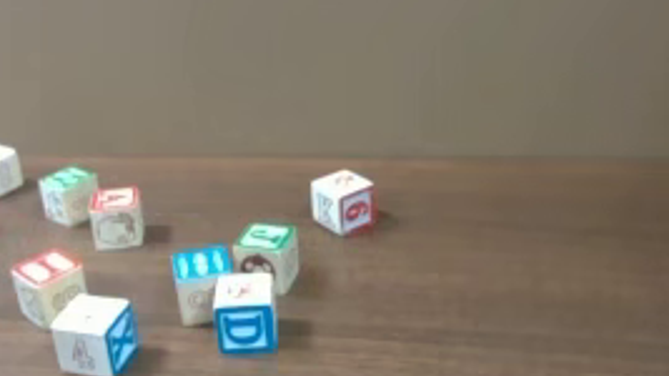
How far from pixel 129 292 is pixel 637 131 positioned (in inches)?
15.10

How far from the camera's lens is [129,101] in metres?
0.649

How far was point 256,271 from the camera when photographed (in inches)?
17.72

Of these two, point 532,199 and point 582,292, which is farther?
point 532,199

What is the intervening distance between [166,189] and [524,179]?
26.2cm

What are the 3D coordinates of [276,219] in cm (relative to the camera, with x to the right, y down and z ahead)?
(-3.9, 2.1, 55.0)

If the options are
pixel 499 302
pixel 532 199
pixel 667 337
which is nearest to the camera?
pixel 667 337

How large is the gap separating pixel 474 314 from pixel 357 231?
4.59 inches

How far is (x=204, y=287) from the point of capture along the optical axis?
429 mm

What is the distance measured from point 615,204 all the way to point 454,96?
142mm

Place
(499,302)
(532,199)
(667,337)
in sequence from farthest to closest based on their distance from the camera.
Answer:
(532,199) > (499,302) > (667,337)

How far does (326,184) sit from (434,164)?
127mm

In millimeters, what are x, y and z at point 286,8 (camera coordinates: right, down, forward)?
(-35, -132, 599)

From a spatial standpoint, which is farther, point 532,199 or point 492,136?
point 492,136

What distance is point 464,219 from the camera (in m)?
0.536

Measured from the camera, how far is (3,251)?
20.78 inches

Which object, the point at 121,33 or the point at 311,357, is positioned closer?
the point at 311,357

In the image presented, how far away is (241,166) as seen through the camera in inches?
24.91

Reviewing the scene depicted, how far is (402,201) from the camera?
0.564 m

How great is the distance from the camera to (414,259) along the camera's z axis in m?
0.492

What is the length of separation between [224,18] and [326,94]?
9.6 cm

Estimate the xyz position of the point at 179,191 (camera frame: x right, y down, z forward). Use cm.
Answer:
(-11.4, 0.3, 59.6)

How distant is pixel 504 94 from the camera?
60.7 centimetres
